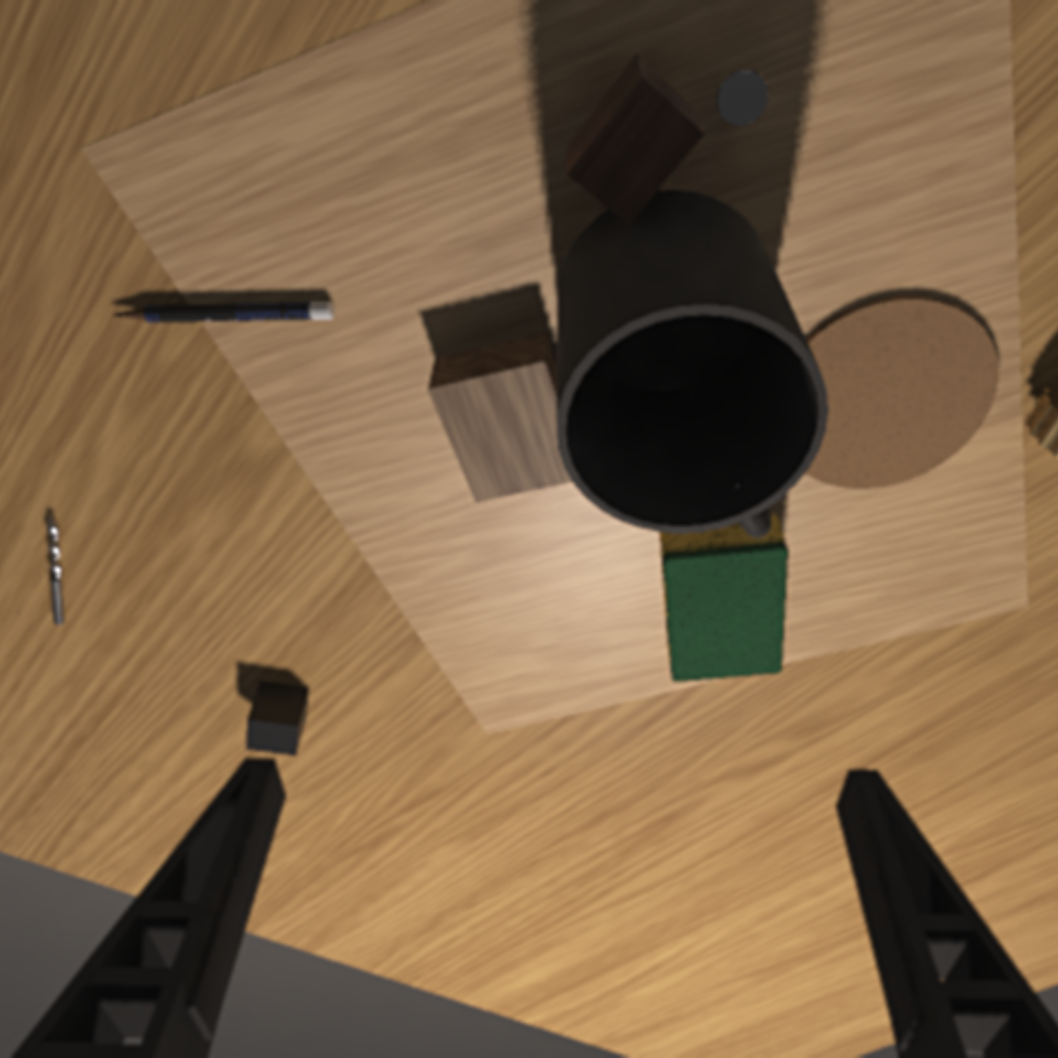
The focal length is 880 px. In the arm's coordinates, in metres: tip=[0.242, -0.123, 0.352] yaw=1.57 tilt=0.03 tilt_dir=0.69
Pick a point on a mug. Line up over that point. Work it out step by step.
Mug: at (682, 382)
Where the gripper would land: (561, 116)
Error right in the picture ≈ 0.053 m
Error up in the picture ≈ -0.107 m
Picture right, in the arm's axes = (cos(yaw), sin(yaw)) = (cos(1.57), sin(1.57)) = (0.001, 1.000)
Picture up, in the arm's axes = (-sin(yaw), cos(yaw)) = (-1.000, 0.001)
Move = error right × picture right + error up × picture up = 0.053 × (0.001, 1.000) + (-0.107) × (-1.000, 0.001) = (0.107, 0.053) m
Target = tip + move = (0.242, -0.123) + (0.107, 0.053) = (0.349, -0.070) m
Length of the move = √(0.107² + 0.053²) = 0.119 m
Lined up already (within 0.02 m)? 0.119 ≥ 0.02, so no
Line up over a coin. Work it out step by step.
Coin: at (741, 98)
Where the gripper would land: (561, 116)
Error right in the picture ≈ 0.063 m
Error up in the picture ≈ 0.007 m
Picture right, in the arm's axes = (cos(yaw), sin(yaw)) = (cos(1.57), sin(1.57)) = (0.001, 1.000)
Picture up, in the arm's axes = (-sin(yaw), cos(yaw)) = (-1.000, 0.001)
Move = error right × picture right + error up × picture up = 0.063 × (0.001, 1.000) + 0.007 × (-1.000, 0.001) = (-0.007, 0.063) m
Target = tip + move = (0.242, -0.123) + (-0.007, 0.063) = (0.235, -0.060) m
Length of the move = √((-0.007)² + 0.063²) = 0.063 m
Lined up already (within 0.02 m)? 0.063 ≥ 0.02, so no
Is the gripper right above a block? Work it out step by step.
Block: at (501, 415)
Where the gripper would land: (561, 116)
Error right in the picture ≈ -0.024 m
Error up in the picture ≈ -0.111 m
Picture right, in the arm's axes = (cos(yaw), sin(yaw)) = (cos(1.57), sin(1.57)) = (0.001, 1.000)
Picture up, in the arm's axes = (-sin(yaw), cos(yaw)) = (-1.000, 0.001)
Move = error right × picture right + error up × picture up = -0.024 × (0.001, 1.000) + (-0.111) × (-1.000, 0.001) = (0.111, -0.024) m
Target = tip + move = (0.242, -0.123) + (0.111, -0.024) = (0.353, -0.147) m
Length of the move = √(0.111² + (-0.024)²) = 0.114 m
Lined up (within 0.02 m)? 0.114 ≥ 0.02, so no
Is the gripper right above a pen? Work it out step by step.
Pen: at (230, 311)
Where the gripper would land: (561, 116)
Error right in the picture ≈ -0.133 m
Error up in the picture ≈ -0.076 m
Picture right, in the arm's axes = (cos(yaw), sin(yaw)) = (cos(1.57), sin(1.57)) = (0.001, 1.000)
Picture up, in the arm's axes = (-sin(yaw), cos(yaw)) = (-1.000, 0.001)
Move = error right × picture right + error up × picture up = -0.133 × (0.001, 1.000) + (-0.076) × (-1.000, 0.001) = (0.076, -0.133) m
Target = tip + move = (0.242, -0.123) + (0.076, -0.133) = (0.318, -0.256) m
Length of the move = √(0.076² + (-0.133)²) = 0.153 m
Lined up (within 0.02 m)? 0.153 ≥ 0.02, so no
